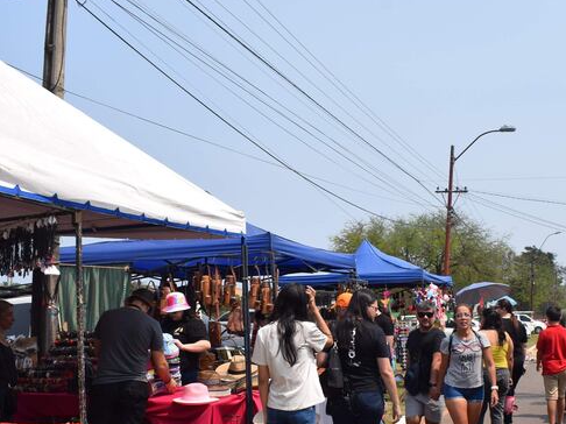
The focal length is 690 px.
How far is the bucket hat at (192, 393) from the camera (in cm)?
610.9
